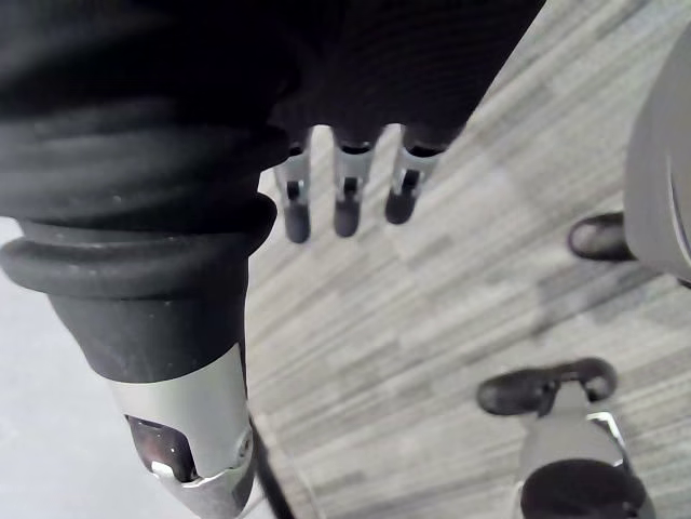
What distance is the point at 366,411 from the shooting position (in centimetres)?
67.1

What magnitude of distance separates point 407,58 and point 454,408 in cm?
62.4

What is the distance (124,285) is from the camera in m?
0.051

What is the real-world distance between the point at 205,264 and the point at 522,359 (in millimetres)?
582

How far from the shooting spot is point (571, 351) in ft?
1.589

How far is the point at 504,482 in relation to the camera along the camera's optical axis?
546 mm

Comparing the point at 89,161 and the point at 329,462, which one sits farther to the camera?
the point at 329,462

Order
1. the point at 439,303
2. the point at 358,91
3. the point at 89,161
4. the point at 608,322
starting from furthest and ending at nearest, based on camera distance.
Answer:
the point at 439,303 > the point at 608,322 > the point at 358,91 > the point at 89,161

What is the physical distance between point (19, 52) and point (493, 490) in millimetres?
730

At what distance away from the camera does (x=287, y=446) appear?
793 mm

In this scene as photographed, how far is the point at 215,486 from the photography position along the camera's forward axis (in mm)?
79

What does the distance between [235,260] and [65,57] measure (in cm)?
3.5

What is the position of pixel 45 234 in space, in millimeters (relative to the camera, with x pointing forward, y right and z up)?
(48, -43, 5)

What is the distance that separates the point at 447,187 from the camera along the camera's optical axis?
558mm

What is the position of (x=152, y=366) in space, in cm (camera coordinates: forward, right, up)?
(6.3, -3.5, -1.9)

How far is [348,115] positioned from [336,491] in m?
0.845

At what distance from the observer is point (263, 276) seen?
30.84 inches

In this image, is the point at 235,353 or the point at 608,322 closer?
the point at 235,353

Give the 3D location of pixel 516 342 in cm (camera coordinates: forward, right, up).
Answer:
(52.1, 29.3, -11.6)

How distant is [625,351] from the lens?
452 mm

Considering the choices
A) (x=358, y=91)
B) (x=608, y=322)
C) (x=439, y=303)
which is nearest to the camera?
(x=358, y=91)

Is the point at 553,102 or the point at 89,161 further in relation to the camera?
the point at 553,102

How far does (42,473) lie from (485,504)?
73.1cm
